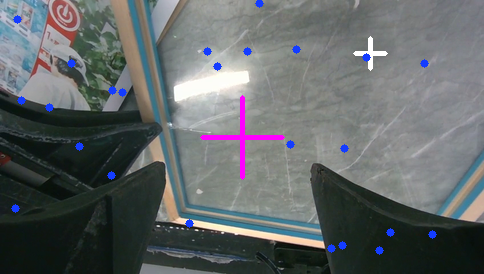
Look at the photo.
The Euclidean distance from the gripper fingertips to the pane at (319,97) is 116 mm.
